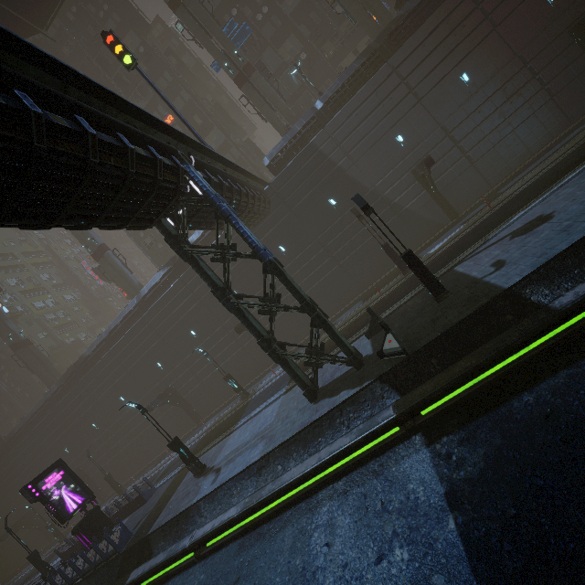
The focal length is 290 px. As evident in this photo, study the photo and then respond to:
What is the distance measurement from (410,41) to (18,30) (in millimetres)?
35391

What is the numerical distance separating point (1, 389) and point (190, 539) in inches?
2369

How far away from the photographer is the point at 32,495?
16.8 meters

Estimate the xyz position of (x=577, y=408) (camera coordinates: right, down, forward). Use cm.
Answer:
(583, 237, 598)

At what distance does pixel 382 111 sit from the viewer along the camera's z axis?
853 inches

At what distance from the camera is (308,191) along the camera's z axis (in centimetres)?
2383

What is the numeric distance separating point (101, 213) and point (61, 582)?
73.8ft

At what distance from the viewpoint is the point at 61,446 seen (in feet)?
116

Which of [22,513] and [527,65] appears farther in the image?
[22,513]

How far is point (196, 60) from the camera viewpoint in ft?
138

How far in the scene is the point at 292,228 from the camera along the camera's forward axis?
24.8 meters

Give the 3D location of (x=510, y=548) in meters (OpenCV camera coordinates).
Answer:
(3.67, 4.32, 4.93)

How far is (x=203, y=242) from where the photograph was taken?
26.8 meters

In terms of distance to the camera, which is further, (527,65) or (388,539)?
(527,65)

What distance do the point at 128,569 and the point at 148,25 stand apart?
5276cm

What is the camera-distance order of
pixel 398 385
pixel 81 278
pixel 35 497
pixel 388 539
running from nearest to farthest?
pixel 388 539 < pixel 398 385 < pixel 35 497 < pixel 81 278

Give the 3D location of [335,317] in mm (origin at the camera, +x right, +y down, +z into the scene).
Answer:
(3542, 2095, 24375)

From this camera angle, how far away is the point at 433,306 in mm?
12156

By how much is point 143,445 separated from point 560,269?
38934 mm

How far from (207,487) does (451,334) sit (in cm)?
1299

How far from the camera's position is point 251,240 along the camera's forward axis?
473 inches

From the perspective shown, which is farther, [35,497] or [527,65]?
[527,65]

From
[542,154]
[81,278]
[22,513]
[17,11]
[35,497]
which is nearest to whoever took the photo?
[35,497]
